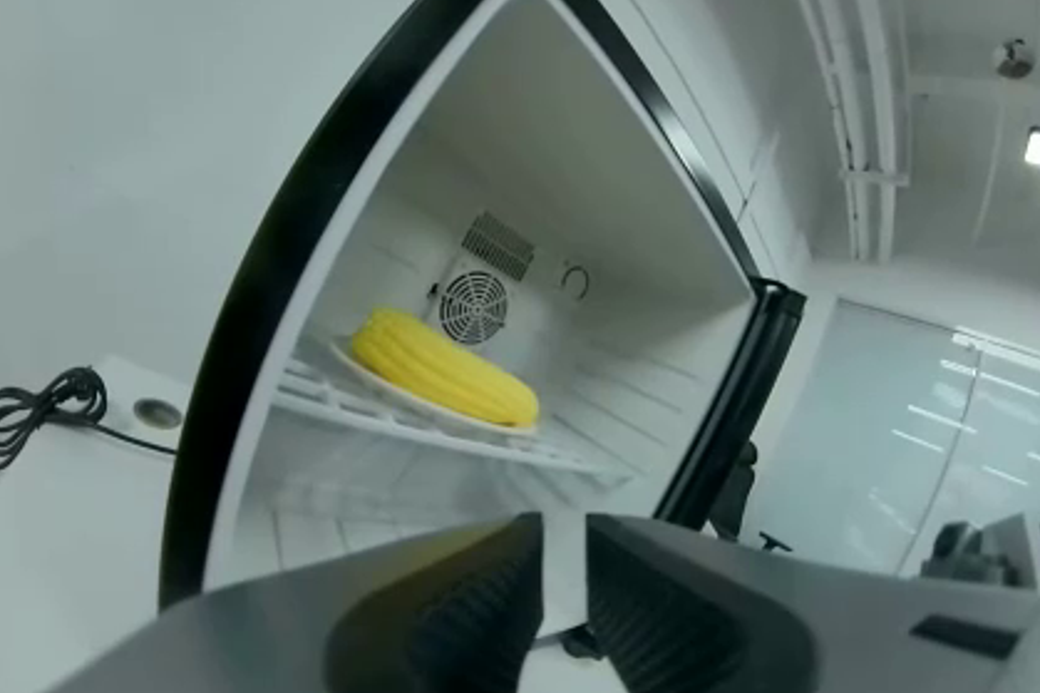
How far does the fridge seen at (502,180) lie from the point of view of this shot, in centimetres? 38
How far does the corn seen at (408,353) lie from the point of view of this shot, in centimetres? 25
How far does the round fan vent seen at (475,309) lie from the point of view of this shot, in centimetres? 40
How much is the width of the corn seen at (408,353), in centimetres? 5
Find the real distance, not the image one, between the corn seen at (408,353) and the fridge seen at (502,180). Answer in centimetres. 22
